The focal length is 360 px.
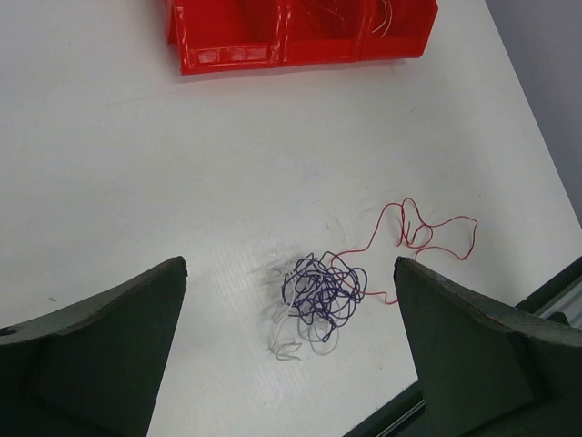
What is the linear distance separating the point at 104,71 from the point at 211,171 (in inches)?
6.13

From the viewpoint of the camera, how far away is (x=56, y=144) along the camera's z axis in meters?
0.35

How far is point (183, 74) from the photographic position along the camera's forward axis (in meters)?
0.39

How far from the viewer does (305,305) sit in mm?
425

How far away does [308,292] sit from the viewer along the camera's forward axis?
0.43 meters

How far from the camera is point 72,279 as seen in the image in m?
0.34

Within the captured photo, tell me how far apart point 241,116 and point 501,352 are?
0.41 meters

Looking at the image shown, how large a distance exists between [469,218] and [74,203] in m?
0.53

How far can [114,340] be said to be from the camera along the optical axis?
0.09m

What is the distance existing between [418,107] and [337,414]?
451mm

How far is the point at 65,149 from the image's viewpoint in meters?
0.36

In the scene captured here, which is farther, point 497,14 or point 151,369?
point 497,14

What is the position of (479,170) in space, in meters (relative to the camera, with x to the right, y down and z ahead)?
(0.306, -0.088, 0.583)

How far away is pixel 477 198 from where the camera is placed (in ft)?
1.87

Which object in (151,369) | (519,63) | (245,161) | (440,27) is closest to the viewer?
(151,369)

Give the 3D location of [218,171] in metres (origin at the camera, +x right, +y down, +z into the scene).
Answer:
(-0.087, -0.061, 0.415)

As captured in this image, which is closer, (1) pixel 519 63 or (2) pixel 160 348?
(2) pixel 160 348
